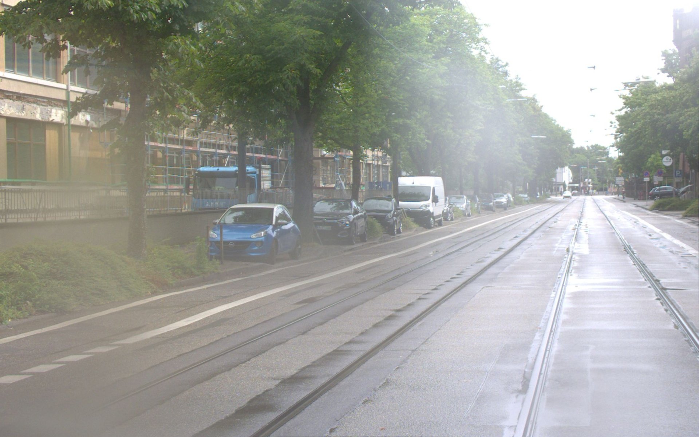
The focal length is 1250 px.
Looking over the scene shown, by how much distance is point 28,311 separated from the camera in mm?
17197

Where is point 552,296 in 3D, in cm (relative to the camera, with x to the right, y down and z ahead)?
(297, 119, 1811)

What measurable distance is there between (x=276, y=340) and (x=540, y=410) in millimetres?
4958

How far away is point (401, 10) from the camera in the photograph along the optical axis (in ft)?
116

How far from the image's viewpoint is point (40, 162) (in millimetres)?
52891

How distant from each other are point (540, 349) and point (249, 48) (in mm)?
22096

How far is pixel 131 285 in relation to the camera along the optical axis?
20.8 metres

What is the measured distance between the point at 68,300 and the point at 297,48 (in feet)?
50.6

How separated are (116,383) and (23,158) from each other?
145 feet

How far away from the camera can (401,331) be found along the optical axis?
13818 mm

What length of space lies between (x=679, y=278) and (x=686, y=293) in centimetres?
344

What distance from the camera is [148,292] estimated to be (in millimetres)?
20820

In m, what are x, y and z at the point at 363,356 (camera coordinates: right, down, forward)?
(0.15, 1.33, 11.78)

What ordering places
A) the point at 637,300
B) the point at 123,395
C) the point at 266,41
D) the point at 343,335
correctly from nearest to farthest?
the point at 123,395
the point at 343,335
the point at 637,300
the point at 266,41

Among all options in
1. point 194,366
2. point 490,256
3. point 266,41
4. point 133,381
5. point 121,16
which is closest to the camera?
point 133,381

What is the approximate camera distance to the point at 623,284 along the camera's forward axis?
66.0ft

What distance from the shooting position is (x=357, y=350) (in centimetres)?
1238

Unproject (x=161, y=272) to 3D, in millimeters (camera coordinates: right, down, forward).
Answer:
(-3356, 1056, 22565)

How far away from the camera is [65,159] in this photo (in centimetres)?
5153

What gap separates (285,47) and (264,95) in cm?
358

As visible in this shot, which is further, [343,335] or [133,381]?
[343,335]

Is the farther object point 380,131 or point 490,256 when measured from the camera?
point 380,131

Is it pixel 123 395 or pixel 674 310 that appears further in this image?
pixel 674 310
